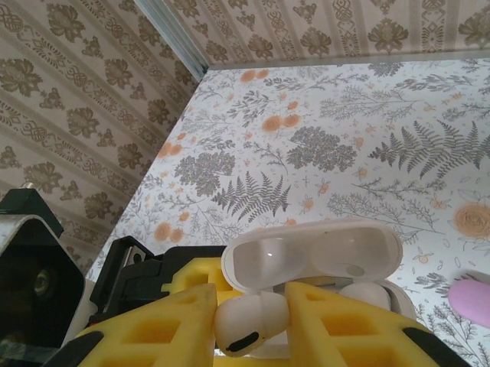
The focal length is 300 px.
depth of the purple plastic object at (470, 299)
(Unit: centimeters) 30.9
